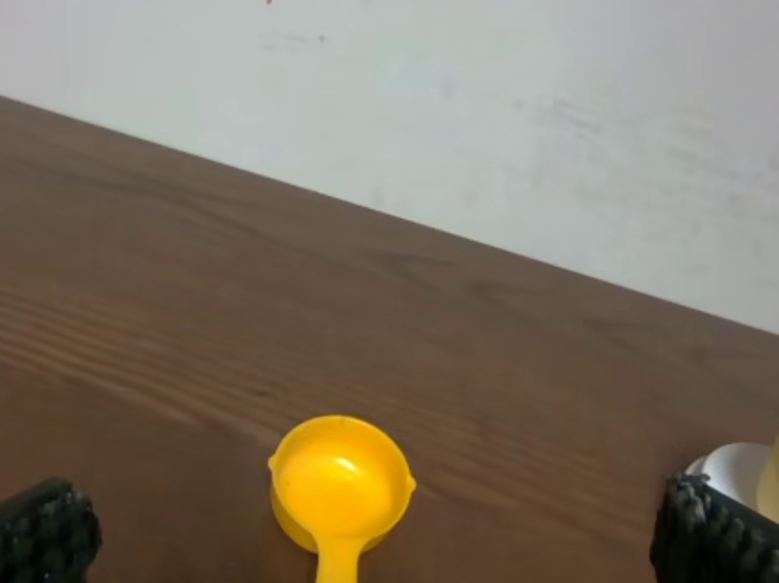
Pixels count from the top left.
whats the distance gripper tips -> the yellow scoop at pixel <345, 485>
In m, please.
Answer: 0.218
